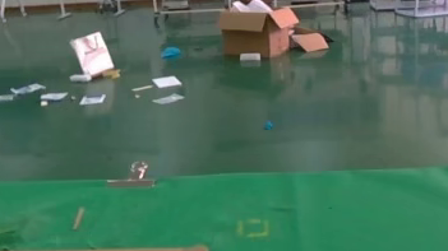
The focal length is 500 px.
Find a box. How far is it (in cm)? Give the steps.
Pixel: (250, 32)
Opposite edges: (223, 35), (289, 32)
Apparent span = sqrt((289 - 223)^2 + (35 - 32)^2) = 66 px
True span: about 58.3 cm
Depth = focal length * true span / apparent span = 500 * 58.3 / 66 = 441.7 cm
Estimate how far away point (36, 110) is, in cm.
350.1
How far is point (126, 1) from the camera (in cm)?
671.0
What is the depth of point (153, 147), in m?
2.903
